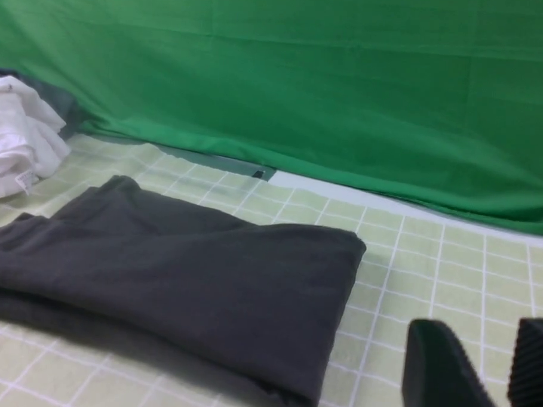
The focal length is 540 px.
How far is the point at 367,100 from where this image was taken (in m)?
0.688

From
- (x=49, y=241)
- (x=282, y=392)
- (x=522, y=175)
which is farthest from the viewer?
(x=522, y=175)

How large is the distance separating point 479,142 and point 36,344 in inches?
20.92

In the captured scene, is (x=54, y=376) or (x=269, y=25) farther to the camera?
(x=269, y=25)

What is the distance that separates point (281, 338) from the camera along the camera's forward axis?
432mm

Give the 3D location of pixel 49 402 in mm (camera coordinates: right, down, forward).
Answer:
(-160, 144, 395)

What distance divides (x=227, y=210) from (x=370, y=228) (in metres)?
0.175

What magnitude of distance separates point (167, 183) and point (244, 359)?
354 mm

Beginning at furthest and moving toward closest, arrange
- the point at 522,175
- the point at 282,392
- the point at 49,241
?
the point at 522,175, the point at 49,241, the point at 282,392

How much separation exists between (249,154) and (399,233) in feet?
0.820

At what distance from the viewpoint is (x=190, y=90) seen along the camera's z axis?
2.547 feet

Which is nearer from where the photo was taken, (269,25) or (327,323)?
(327,323)

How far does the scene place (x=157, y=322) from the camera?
1.412 feet

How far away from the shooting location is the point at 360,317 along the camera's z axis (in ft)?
1.657

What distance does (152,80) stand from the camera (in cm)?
79.3

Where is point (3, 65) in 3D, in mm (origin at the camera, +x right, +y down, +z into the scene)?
(-429, -221, 893)

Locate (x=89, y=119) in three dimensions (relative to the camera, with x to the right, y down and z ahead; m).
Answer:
(-0.277, -0.129, 0.843)

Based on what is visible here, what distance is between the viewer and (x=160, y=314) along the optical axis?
0.435 m

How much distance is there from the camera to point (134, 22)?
0.767 meters

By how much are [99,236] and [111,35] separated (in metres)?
0.378

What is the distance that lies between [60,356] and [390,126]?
1.530ft

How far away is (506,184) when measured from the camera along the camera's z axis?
675 mm
